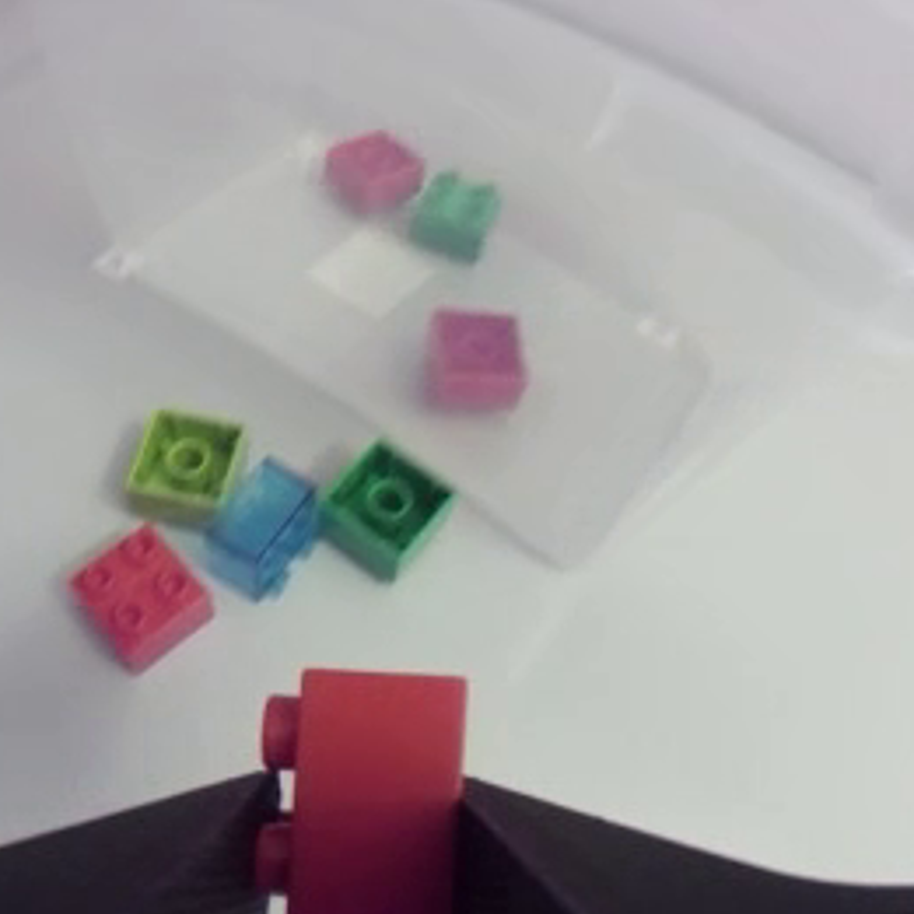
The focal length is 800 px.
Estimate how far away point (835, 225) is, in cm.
9.7
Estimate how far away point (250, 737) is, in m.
0.23
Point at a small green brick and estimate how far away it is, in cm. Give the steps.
Location: (383, 509)
Endpoints: (343, 477), (426, 542)
Span in pixels = √((426 − 343)² + (542 − 477)²) = 105 px
Actual span ≈ 3.4 cm
Distance from the camera = focal length × actual span / span in pixels = 800 × 3.4 / 105 = 25.9 cm
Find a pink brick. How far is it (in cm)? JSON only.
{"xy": [376, 169], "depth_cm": 16.9}
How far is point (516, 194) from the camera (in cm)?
14.6
